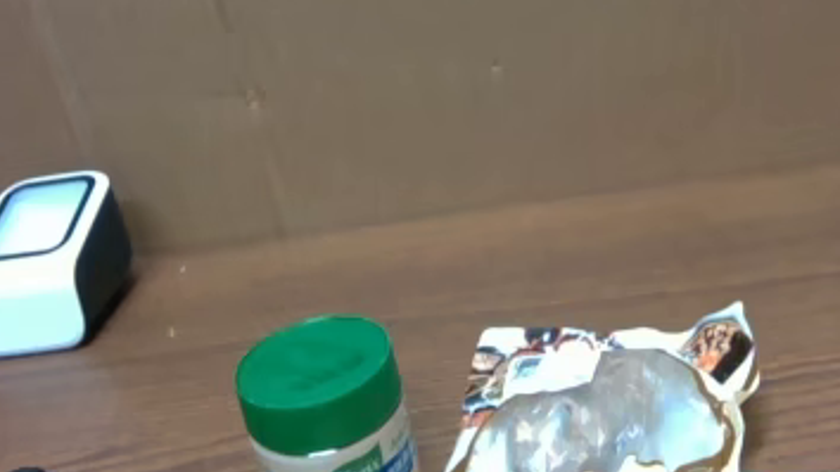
required jaw opening for the green lid at pixel [319, 378]: 6 cm
